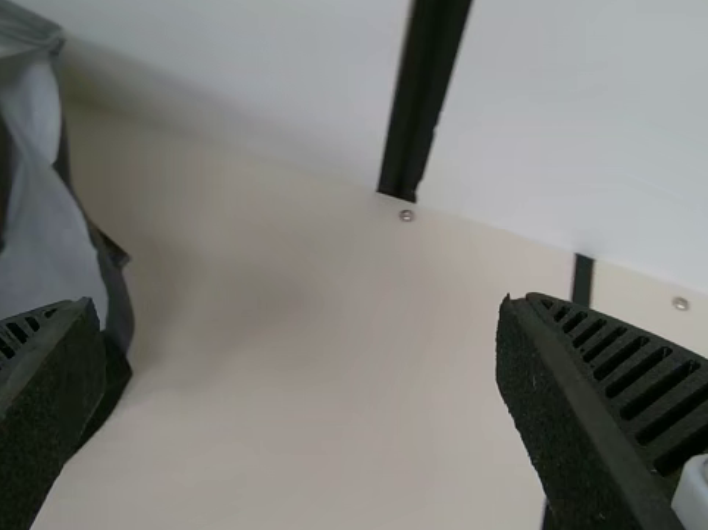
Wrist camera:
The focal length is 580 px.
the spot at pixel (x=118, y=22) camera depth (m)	0.505
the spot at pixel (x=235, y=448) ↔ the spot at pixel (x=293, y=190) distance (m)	0.253
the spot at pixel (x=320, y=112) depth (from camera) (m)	0.512
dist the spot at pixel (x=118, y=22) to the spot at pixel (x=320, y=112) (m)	0.196
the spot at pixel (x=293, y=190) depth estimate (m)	0.553
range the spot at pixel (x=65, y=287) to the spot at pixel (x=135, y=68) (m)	0.233
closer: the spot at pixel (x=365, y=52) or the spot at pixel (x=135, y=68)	spot at pixel (x=365, y=52)
